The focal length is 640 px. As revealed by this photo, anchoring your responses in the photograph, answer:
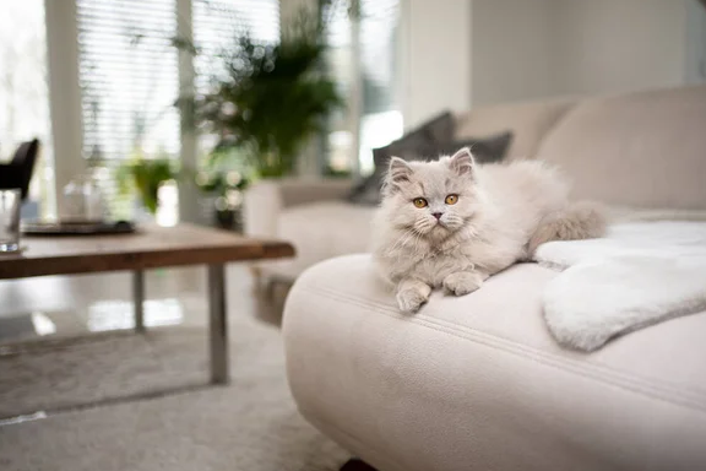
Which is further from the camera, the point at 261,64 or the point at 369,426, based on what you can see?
the point at 261,64

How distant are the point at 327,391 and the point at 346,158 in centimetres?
425

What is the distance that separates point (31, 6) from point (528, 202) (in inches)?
190

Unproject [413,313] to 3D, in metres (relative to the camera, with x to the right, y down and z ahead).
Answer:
(0.09, 0.12, 0.97)

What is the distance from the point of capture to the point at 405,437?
0.94m

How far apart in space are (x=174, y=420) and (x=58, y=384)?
0.50 meters

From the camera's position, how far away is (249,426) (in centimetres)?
148

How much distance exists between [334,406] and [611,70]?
2.92m

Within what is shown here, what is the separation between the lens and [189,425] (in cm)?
150

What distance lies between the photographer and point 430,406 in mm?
881

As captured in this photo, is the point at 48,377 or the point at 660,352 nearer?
the point at 660,352

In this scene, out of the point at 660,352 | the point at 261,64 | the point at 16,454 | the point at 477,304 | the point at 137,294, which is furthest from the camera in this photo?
the point at 261,64

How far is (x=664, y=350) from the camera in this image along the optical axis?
66 centimetres

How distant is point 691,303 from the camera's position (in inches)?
28.8

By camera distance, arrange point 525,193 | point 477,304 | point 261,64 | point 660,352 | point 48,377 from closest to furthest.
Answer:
point 660,352, point 477,304, point 525,193, point 48,377, point 261,64

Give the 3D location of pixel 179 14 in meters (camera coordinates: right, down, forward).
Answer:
(-1.41, -1.80, 5.23)

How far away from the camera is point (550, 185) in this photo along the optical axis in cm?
117

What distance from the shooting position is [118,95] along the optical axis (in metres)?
5.03

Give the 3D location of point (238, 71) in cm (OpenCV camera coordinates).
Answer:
(-81, -115, 450)

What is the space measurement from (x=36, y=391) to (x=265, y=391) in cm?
64

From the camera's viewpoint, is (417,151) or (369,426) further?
(417,151)

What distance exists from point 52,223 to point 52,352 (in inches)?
17.4

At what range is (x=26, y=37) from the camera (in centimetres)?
478
